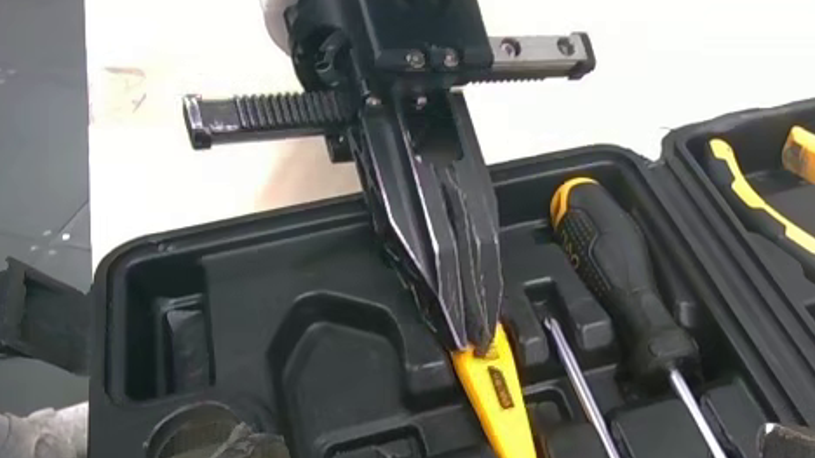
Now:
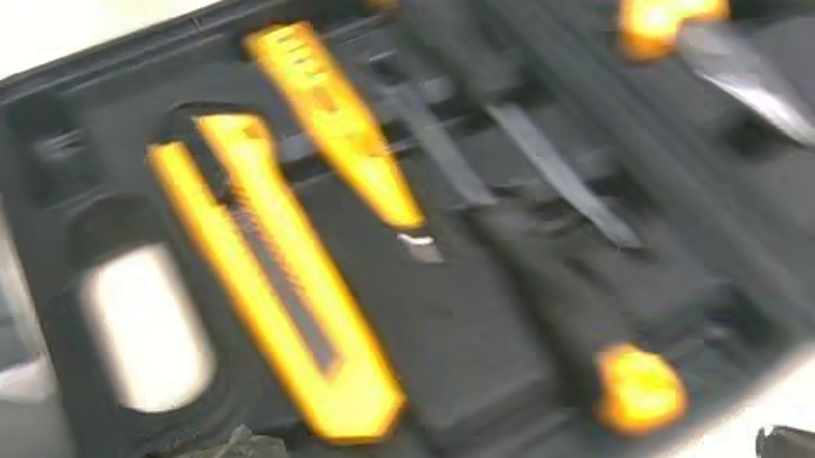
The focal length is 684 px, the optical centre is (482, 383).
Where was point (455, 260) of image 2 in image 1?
out of view
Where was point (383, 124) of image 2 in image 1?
[530, 365]
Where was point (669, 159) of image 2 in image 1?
out of view
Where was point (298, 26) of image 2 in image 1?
hidden
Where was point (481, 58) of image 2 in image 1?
[654, 310]
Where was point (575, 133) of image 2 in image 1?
[754, 430]
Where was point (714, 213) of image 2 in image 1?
out of view
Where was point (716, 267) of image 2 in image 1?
out of view
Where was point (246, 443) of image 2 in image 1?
on the gripper
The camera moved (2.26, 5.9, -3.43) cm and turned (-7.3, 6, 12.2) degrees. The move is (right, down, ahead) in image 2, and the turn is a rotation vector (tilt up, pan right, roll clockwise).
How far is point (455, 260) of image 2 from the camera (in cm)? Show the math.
In image 1: out of view, so can't triangulate
Depth ≈ 20.6 cm
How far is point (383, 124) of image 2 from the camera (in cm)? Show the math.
In image 1: (530, 365)
Lens distortion: small
With the camera's turn undone = (530, 365) rotated by (7.3, -6, -12.2) degrees = (445, 275)
Shift in y = 275 - 124 = 151 px
Pixels from centre = 275 - 383 = -108 px
Depth = (focal length * move down - pixels from centre * move ahead) / shift = (684 * 5.9 - (-108) * (-3.43)) / 151 = (4035.6 - 370.44) / 151 = 3665.16 / 151 = 24.3 cm
